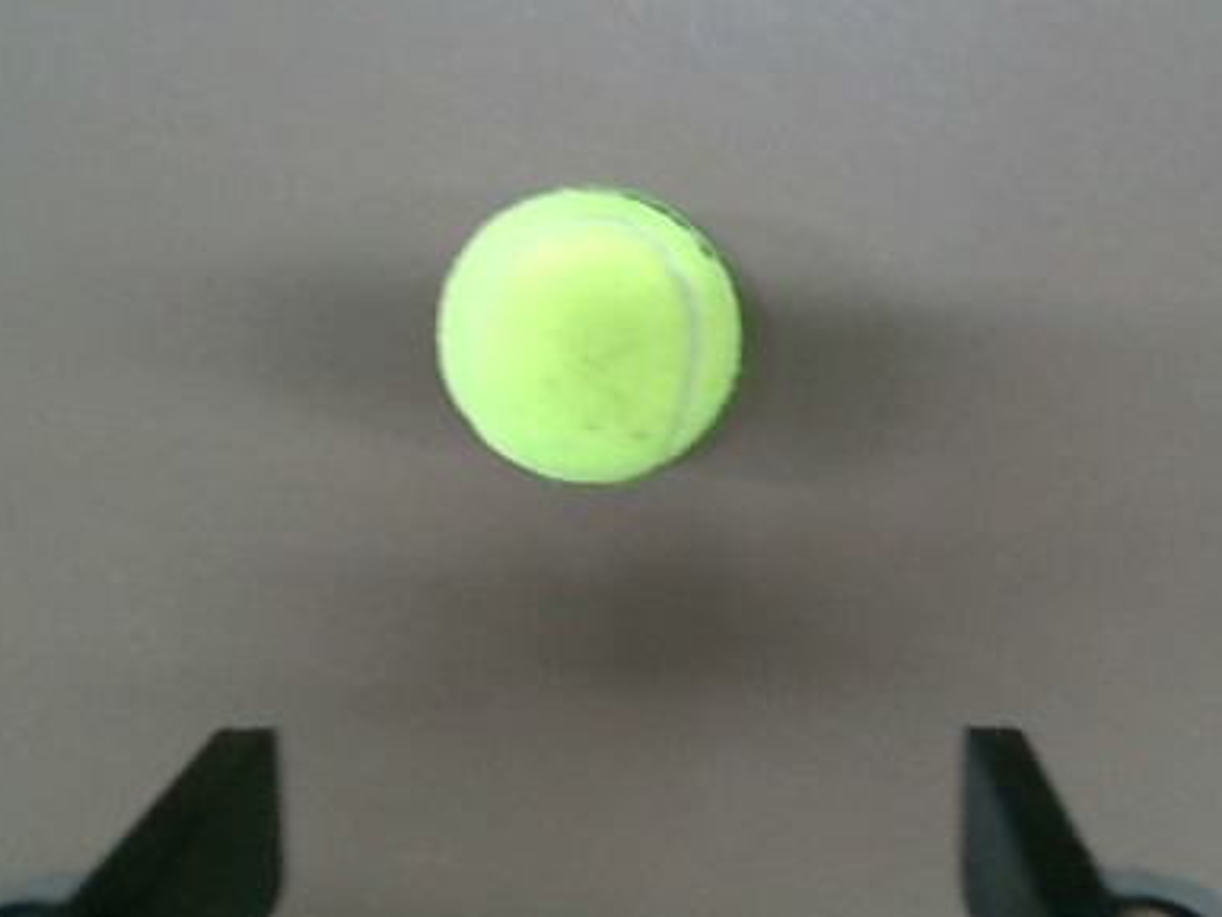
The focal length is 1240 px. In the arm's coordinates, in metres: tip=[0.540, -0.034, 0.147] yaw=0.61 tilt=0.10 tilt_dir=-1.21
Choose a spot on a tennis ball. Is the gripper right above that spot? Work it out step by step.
Tennis ball: at (587, 316)
Where the gripper would land: (666, 474)
Gap right in the picture ~ -0.014 m
Gap up in the picture ~ 0.039 m
Picture right, in the arm's axes = (cos(yaw), sin(yaw)) = (cos(0.61), sin(0.61)) = (0.820, 0.573)
Picture up, in the arm's axes = (-sin(yaw), cos(yaw)) = (-0.573, 0.820)
Move = gap right * picture right + gap up * picture up = -0.014 * (0.820, 0.573) + 0.039 * (-0.573, 0.820) = (-0.034, 0.024) m
New position = tip + move = (0.540, -0.034) + (-0.034, 0.024) = (0.506, -0.010) m
Distance to move = sqrt((-0.034)**2 + 0.024**2) = 0.042 m
Lined up (within 0.02 m)? 0.042 >= 0.02, so no
